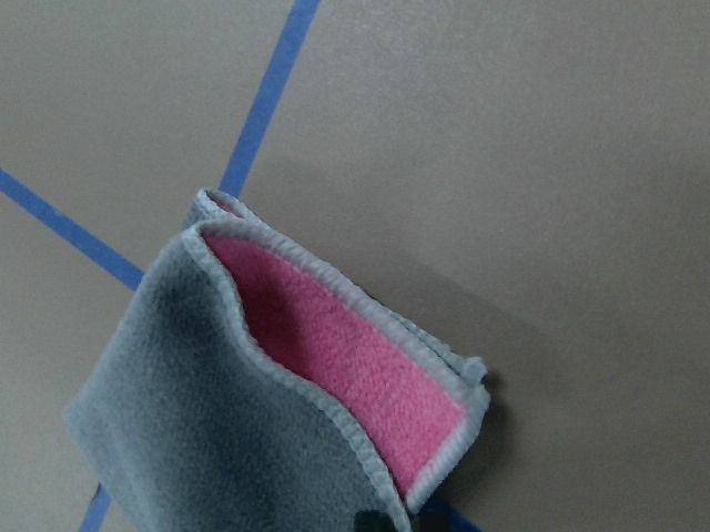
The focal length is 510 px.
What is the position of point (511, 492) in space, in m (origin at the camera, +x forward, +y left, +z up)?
(0.150, -0.046, -0.067)

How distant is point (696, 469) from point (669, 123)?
0.296 feet

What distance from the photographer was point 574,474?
0.143 meters

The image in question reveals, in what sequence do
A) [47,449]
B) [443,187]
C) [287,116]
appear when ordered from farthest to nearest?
[47,449], [287,116], [443,187]

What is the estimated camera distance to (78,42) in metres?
0.230

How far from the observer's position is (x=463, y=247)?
157mm

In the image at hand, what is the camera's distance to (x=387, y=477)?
6.14 inches

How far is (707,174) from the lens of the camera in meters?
0.130

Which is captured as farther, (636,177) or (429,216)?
(429,216)

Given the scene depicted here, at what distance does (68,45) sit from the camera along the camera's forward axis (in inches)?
9.15

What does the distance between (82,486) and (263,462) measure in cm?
11.4

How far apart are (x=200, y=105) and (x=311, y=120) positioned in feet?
0.168

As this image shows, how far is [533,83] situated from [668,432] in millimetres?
103

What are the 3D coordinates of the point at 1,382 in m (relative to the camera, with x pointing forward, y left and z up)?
(0.255, 0.177, -0.060)

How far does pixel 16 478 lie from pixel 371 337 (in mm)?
211

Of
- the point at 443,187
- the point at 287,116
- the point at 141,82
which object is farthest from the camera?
the point at 141,82

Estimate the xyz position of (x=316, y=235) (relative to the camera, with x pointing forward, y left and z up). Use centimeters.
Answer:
(17.8, 1.3, 1.0)

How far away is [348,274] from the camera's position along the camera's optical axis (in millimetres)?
173

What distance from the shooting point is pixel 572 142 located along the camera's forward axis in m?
0.144

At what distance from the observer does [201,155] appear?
200mm

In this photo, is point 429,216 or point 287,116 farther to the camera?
point 287,116

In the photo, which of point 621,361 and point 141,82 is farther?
point 141,82

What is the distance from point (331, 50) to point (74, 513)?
230 mm
